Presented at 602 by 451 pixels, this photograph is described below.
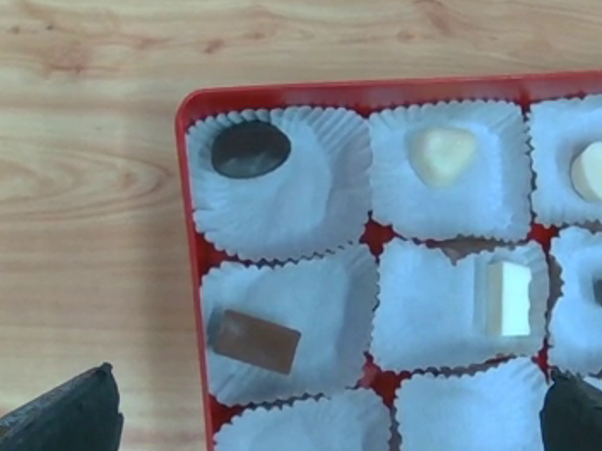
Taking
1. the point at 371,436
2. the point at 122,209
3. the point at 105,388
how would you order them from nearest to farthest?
1. the point at 105,388
2. the point at 371,436
3. the point at 122,209

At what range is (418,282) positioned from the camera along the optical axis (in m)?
0.342

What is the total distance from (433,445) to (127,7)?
0.828 feet

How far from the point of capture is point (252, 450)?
31.8 centimetres

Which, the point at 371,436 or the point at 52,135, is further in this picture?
the point at 52,135

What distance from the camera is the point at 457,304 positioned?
0.344 metres

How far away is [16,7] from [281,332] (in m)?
0.197

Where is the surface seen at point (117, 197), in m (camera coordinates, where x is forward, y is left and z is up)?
(0.354, 0.086, 0.012)

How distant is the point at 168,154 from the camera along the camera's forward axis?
0.360m

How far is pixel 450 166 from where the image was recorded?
0.356 m

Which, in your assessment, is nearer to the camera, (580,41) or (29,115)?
(29,115)

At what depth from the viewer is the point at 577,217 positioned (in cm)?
36.1

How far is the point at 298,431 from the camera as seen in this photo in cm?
32.2

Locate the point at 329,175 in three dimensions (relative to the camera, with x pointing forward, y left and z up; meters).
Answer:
(0.343, -0.013, 0.022)

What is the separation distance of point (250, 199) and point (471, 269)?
0.108m

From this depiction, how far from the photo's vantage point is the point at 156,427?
1.110ft

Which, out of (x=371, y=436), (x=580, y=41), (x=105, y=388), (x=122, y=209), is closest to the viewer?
(x=105, y=388)

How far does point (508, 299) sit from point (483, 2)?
0.158 meters

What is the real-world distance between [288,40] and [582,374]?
22.0 centimetres

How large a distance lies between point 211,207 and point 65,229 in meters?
0.069

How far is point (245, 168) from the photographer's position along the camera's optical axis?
345 mm

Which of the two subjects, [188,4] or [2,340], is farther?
[188,4]

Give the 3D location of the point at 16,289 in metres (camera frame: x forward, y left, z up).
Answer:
(0.342, 0.130, -0.030)
